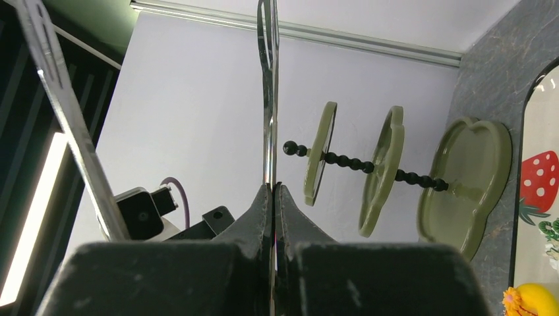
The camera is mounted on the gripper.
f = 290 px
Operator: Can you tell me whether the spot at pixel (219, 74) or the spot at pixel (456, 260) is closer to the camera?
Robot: The spot at pixel (456, 260).
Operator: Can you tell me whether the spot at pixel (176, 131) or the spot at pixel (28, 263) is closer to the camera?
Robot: The spot at pixel (176, 131).
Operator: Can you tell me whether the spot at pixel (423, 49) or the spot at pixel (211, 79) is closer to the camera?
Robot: The spot at pixel (423, 49).
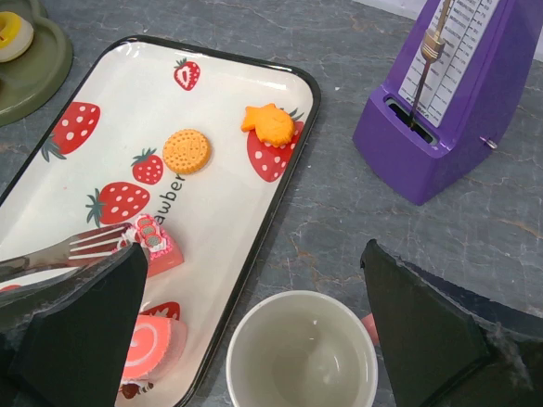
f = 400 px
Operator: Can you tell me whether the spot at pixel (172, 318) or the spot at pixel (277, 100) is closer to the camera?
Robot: The spot at pixel (172, 318).
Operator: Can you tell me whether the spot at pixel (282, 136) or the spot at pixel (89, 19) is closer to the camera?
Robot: The spot at pixel (282, 136).
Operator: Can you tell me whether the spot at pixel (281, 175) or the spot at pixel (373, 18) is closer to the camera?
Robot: The spot at pixel (281, 175).
